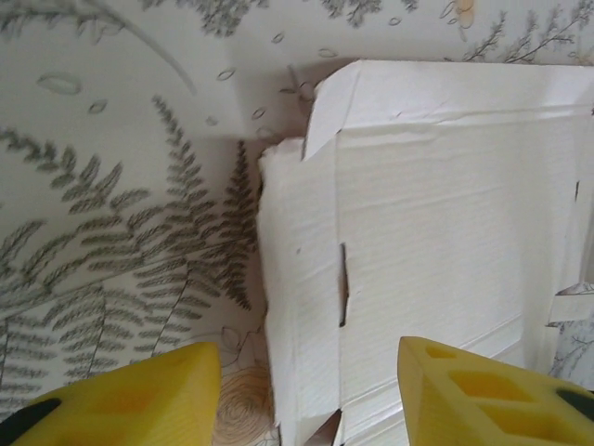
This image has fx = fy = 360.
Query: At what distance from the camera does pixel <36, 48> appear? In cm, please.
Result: 8.7 centimetres or so.
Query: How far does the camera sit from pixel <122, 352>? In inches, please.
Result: Close to 4.6 inches.
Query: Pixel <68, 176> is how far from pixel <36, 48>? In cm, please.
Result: Around 3.1 centimetres, point to point.
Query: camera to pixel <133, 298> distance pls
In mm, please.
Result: 114 millimetres.
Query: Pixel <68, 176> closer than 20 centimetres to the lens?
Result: yes
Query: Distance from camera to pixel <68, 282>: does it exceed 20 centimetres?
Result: no
